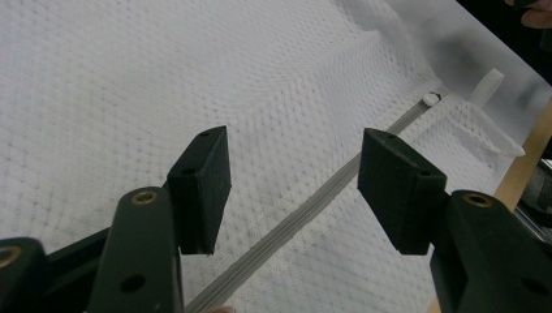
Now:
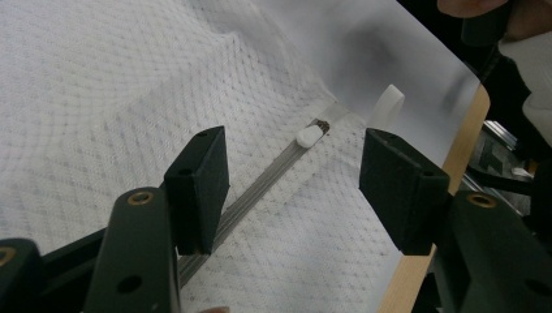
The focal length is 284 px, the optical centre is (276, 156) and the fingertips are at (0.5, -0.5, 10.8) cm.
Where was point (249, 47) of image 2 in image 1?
[384, 41]
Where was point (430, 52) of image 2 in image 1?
[507, 62]
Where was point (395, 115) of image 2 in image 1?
[491, 93]
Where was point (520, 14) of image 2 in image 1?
out of view
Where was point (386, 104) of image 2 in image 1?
[487, 83]
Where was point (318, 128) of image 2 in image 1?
[435, 96]
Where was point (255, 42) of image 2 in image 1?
[389, 38]
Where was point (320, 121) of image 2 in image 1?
[434, 94]
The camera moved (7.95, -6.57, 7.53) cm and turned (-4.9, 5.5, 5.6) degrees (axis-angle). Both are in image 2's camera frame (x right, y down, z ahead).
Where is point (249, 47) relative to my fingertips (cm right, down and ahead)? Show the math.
In image 1: (384, 41)
Lens distortion: small
With the camera's turn undone = (384, 41) rotated by (4.9, -5.5, -5.6) degrees = (345, 7)
Shift in x = 345 - 249 = 96 px
Pixels from centre = 345 - 276 = 69 px
Depth = (focal length * move right - pixels from centre * move ahead) / shift = (284 * 7.95 - 69 * 7.53) / 96 = (2257.8 - 519.57) / 96 = 1738.23 / 96 = 18.1 cm
Right of the camera = (x - centre x) * depth / focal length = (249 - 276) * 18.1 / 284 = -1.7 cm
Down from the camera = (y - centre y) * depth / focal length = (47 - 156) * 18.1 / 284 = -6.9 cm
From the fingertips = (right, down, depth) - fingertips = (-1.7, -6.9, 18.1) - (0.5, -0.5, 10.8) = (-2.2, -6.4, 7.3) cm
If I closed now, would that point be between the fingertips? no
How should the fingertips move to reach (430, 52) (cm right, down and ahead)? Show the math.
In image 1: (507, 62)
Lens distortion: small
With the camera's turn undone = (507, 62) rotated by (4.9, -5.5, -5.6) degrees = (461, 21)
Shift in x = 461 - 430 = 31 px
Pixels from centre = 461 - 276 = 185 px
Depth = (focal length * move right - pixels from centre * move ahead) / shift = (284 * 7.95 - 185 * 7.53) / 31 = (2257.8 - 1393.05) / 31 = 864.75 / 31 = 27.9 cm
Right of the camera ~ 15.3 cm
Down from the camera ~ -10.3 cm
From the fingertips = (right, down, depth) - fingertips = (15.3, -10.3, 27.9) - (0.5, -0.5, 10.8) = (14.8, -9.8, 17.1) cm
If I closed now, would that point be between the fingertips? no
